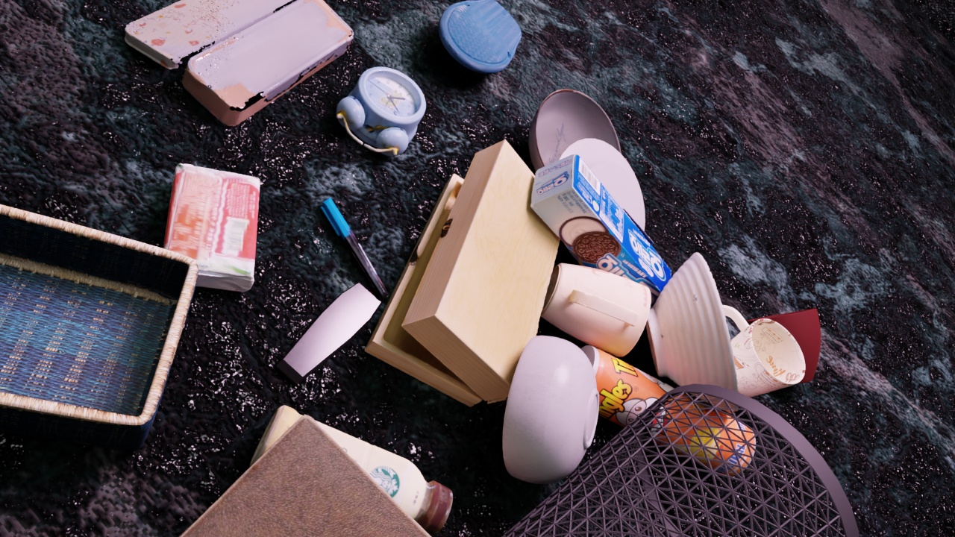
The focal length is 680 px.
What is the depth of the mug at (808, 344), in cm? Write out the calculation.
Edges: (773, 315), (811, 380)
Real size across the line of sight: about 9.9 cm
Apparent size = sqrt((811 - 773)^2 + (380 - 315)^2) = 75 px
Distance = focal length * real size / apparent size = 680 * 9.9 / 75 = 89.8 cm
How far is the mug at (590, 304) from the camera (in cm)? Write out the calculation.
Edges: (549, 286), (644, 327)
Real size across the line of sight: about 11.3 cm
Apparent size = sqrt((644 - 549)^2 + (327 - 286)^2) = 103 px
Distance = focal length * real size / apparent size = 680 * 11.3 / 103 = 74.6 cm
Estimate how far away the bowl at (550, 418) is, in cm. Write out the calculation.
Edges: (561, 338), (534, 483)
Real size across the line of sight: about 13.6 cm
Apparent size = sqrt((561 - 534)^2 + (483 - 338)^2) = 147 px
Distance = focal length * real size / apparent size = 680 * 13.6 / 147 = 62.9 cm
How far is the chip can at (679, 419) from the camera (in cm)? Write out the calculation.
Edges: (587, 356), (755, 437)
Real size across the line of sight: about 20.1 cm
Apparent size = sqrt((755 - 587)^2 + (437 - 356)^2) = 187 px
Distance = focal length * real size / apparent size = 680 * 20.1 / 187 = 73.1 cm
